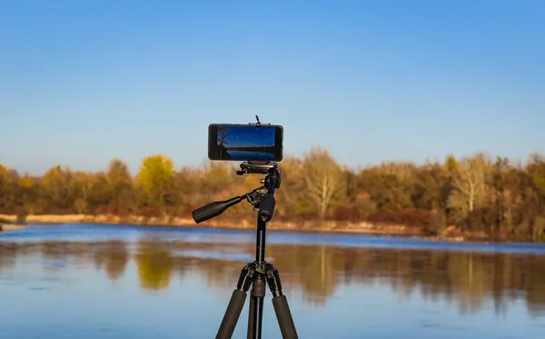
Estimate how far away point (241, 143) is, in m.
2.971
